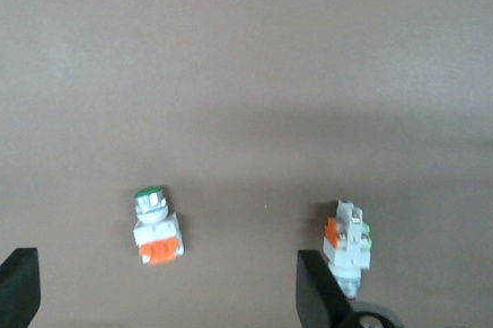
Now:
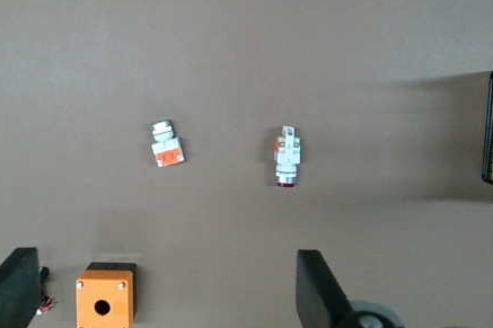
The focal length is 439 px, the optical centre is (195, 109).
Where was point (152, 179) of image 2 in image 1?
[133, 279]
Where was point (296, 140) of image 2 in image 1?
[364, 229]
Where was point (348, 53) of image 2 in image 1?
[443, 91]
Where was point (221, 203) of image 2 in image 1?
[239, 315]
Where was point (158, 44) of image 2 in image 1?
[148, 66]
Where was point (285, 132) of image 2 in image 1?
[347, 215]
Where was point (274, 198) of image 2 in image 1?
hidden
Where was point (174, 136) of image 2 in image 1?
[169, 215]
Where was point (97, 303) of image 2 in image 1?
out of view
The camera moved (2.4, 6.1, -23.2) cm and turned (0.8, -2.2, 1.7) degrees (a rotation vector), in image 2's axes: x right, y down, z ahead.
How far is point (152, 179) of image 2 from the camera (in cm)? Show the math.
Same point in image 1: (133, 279)
Lens distortion: small
Without the rotation = (133, 279) rotated by (-0.8, 2.2, -1.7) degrees = (155, 287)
Disparity in y = 287 - 179 = 108 px
Pixels from centre = 287 - 109 = 178 px
Depth = (focal length × move down - pixels from centre × move ahead) / disparity = (439 × 6.1 - 178 × (-23.2)) / 108 = (2677.9 - (-4129.6)) / 108 = 6807.5 / 108 = 63.0 cm
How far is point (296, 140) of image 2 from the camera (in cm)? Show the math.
Same point in image 1: (364, 229)
Lens distortion: small
Without the rotation = (364, 229) rotated by (-0.8, 2.2, -1.7) degrees = (388, 232)
Disparity in x = 388 - 296 = 92 px
Pixels from centre = 388 - 195 = 193 px
Depth = (focal length × move right - pixels from centre × move ahead) / disparity = (439 × 2.4 - 193 × (-23.2)) / 92 = (1053.6 - (-4477.6)) / 92 = 5531.2 / 92 = 60.1 cm
